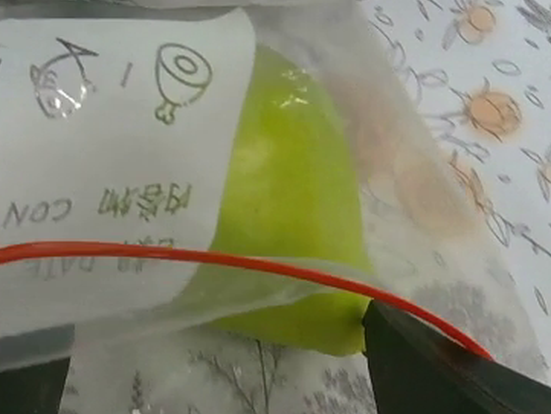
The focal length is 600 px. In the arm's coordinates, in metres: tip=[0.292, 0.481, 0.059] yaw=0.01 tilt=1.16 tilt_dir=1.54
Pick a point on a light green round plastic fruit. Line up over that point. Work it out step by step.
Light green round plastic fruit: at (290, 210)
Where the gripper would land: (206, 335)
Error right in the image ≈ 0.014 m
Error up in the image ≈ 0.019 m
Image right, in the arm's axes = (cos(yaw), sin(yaw)) = (cos(0.01), sin(0.01)) = (1.000, 0.010)
Image up, in the arm's axes = (-sin(yaw), cos(yaw)) = (-0.010, 1.000)
Move = error right × image right + error up × image up = 0.014 × (1.000, 0.010) + 0.019 × (-0.010, 1.000) = (0.014, 0.019) m
Goal = tip + move = (0.292, 0.481) + (0.014, 0.019) = (0.306, 0.500) m
Length of the move = √(0.014² + 0.019²) = 0.024 m
Lined up before moving (within 0.02 m)? 0.024 ≥ 0.02, so no
